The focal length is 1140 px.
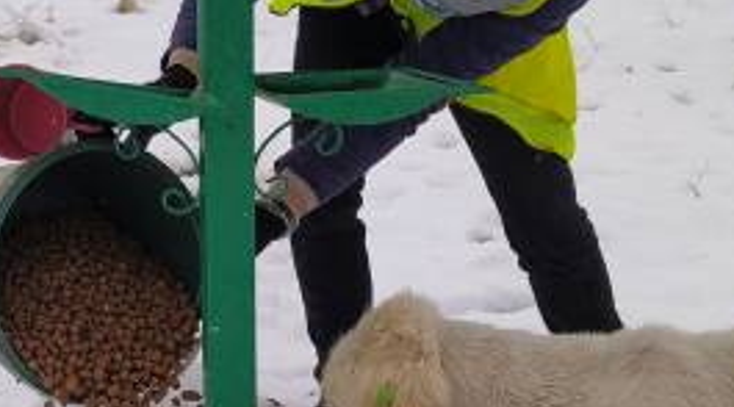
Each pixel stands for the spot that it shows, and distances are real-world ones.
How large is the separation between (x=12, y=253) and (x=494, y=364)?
1.32 m

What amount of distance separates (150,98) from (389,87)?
1.73ft

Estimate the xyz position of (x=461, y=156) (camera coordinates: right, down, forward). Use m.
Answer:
(0.49, -0.25, 6.32)

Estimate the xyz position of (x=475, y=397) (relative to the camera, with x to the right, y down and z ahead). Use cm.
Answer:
(23, 42, 254)

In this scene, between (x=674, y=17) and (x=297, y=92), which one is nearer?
(x=297, y=92)

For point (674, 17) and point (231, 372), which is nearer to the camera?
point (231, 372)

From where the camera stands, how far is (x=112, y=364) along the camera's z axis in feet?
8.84

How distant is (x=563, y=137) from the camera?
3330 millimetres

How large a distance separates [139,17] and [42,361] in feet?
18.8

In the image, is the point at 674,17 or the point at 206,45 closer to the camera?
the point at 206,45

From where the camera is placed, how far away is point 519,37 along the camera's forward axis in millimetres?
3034

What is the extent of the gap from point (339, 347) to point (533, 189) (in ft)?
3.16

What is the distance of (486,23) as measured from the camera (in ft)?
9.81

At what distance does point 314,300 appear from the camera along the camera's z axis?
3743 millimetres

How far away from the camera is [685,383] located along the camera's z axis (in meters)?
2.60

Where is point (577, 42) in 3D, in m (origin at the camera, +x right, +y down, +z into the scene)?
(1.42, -1.10, 8.29)

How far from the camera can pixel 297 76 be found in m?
2.61

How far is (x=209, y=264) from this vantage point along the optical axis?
256 centimetres

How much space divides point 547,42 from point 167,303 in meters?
1.27

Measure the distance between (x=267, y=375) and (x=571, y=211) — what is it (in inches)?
51.7

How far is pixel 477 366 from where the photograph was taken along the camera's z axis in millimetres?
2573
